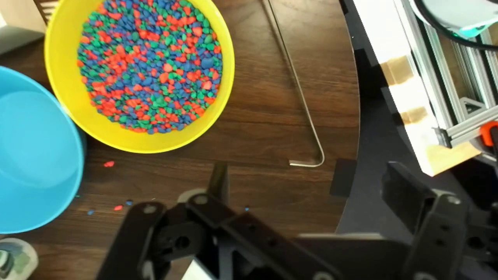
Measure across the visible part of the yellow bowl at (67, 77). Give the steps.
Physical size ~ 17.1 cm
Edge pixels: (48, 76), (234, 76)
Size in pixels = 234 - 48 = 186 px
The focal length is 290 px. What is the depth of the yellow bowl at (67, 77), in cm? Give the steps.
Depth = focal length * physical size / size in pixels = 290 * 17.1 / 186 = 26.7 cm
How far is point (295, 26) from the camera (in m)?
0.325
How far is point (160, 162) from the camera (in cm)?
35.5
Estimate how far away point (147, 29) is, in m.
0.292
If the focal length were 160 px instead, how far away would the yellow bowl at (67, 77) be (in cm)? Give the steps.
Depth = focal length * physical size / size in pixels = 160 * 17.1 / 186 = 14.7 cm
